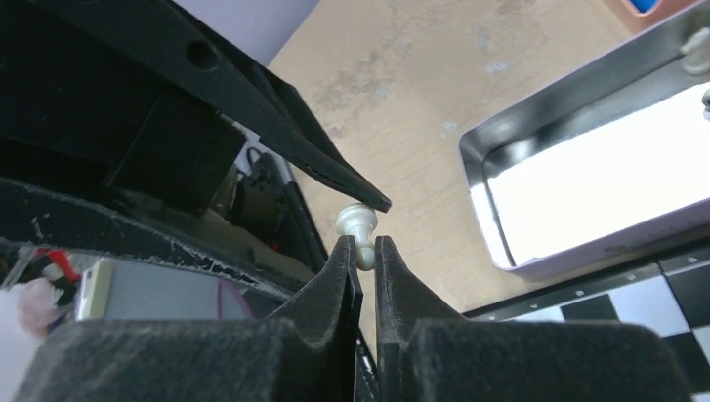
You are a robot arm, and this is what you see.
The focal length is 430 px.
Is the spot at pixel (682, 97) nearer the camera than the spot at pixel (395, 67) is? (Y/N)
Y
6.6 cm — is the spot at pixel (207, 389) closer than that to the camera? (Y/N)
Y
What is the true 3D distance from the spot at pixel (207, 389) to the spot at pixel (438, 271)? No need to be exact.
34 cm
Of the spot at pixel (201, 153) and the spot at pixel (273, 64), which lies nearer to the camera?
The spot at pixel (201, 153)
